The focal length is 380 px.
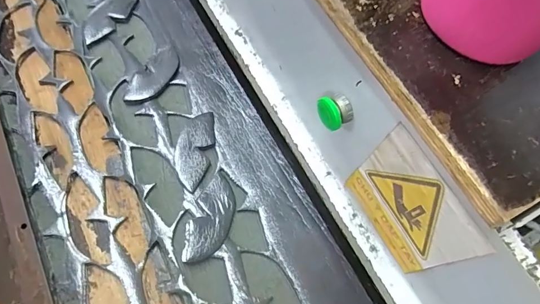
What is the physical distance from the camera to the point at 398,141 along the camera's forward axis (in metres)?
0.354

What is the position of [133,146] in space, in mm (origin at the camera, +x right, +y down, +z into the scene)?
(-222, -8, 602)

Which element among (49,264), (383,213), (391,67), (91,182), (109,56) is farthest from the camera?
(109,56)

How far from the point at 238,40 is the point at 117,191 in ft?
1.011

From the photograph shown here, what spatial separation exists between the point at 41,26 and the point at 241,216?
0.555 metres

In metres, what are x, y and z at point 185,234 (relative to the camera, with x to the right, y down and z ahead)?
(-0.122, 0.119, 0.541)

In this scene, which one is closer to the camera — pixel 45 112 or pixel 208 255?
pixel 208 255

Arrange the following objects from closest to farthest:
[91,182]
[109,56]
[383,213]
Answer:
[383,213], [91,182], [109,56]

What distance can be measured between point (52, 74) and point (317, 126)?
0.491 metres

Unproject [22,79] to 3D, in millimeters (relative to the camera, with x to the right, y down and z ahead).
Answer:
(-446, -130, 655)

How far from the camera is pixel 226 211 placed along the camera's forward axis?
56.6 cm

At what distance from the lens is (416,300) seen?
18.09 inches

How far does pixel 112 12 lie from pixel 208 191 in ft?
1.379

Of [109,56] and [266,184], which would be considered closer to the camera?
[266,184]

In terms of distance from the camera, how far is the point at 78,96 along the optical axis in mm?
643

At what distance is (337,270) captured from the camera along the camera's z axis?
55.3 cm

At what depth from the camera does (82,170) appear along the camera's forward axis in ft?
1.898

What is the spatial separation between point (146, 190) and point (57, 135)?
0.188m

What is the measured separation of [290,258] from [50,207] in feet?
1.216

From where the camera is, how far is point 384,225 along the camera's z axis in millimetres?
451

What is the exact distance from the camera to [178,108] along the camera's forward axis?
66.3 centimetres

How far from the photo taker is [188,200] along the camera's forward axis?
57.4cm
